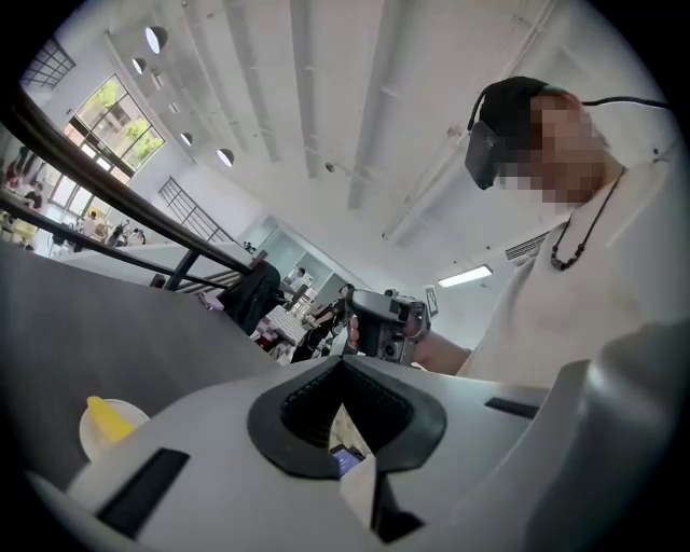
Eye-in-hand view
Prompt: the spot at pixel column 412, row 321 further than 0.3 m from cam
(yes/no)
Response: No.

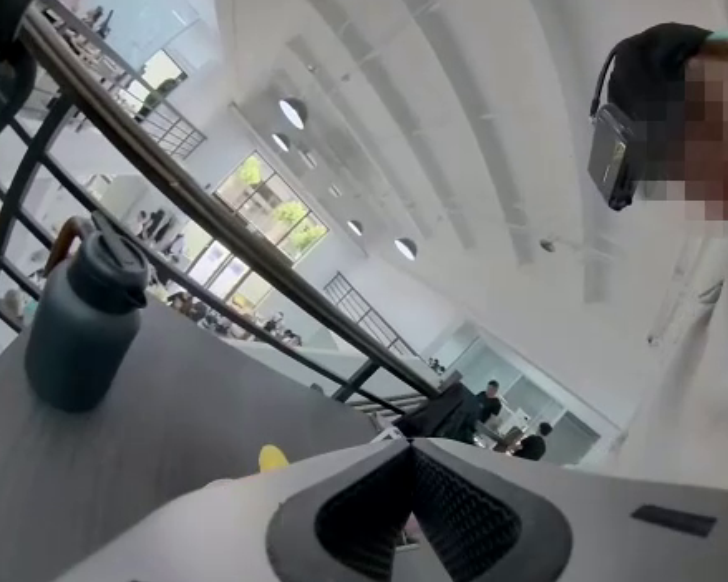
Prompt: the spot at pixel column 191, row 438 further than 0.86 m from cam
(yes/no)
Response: No.

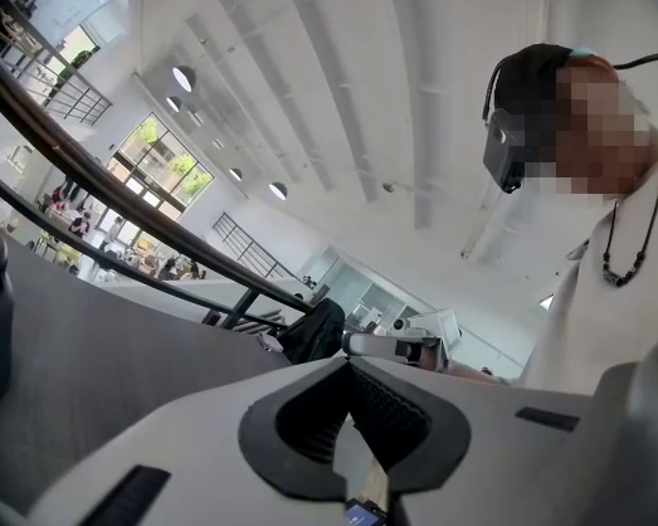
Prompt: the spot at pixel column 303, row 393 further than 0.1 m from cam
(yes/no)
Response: No.

